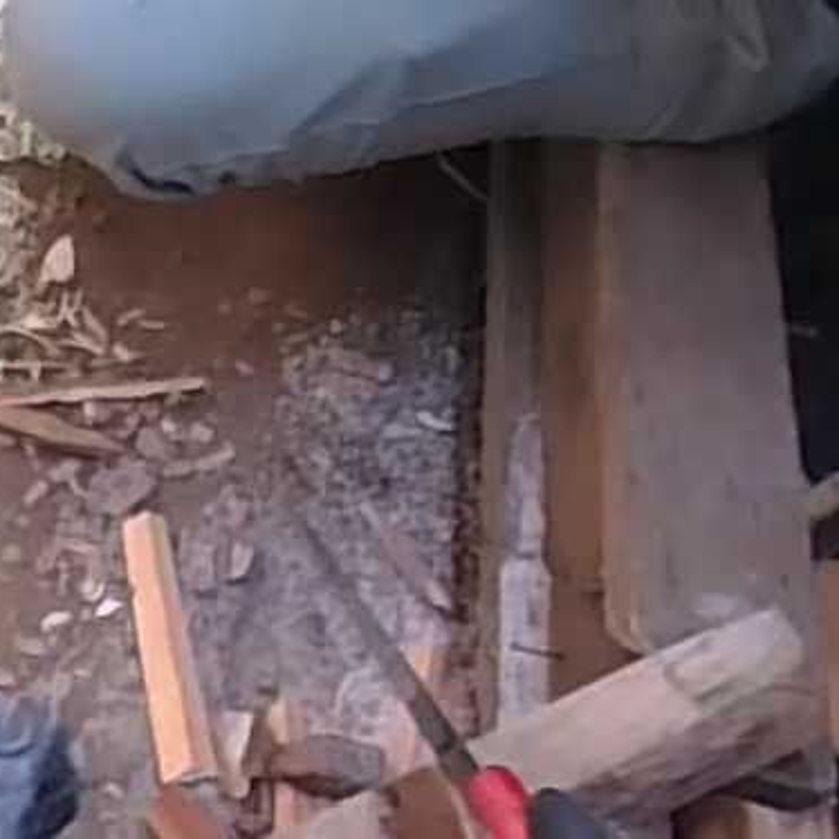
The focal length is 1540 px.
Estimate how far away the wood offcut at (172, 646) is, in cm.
94.9
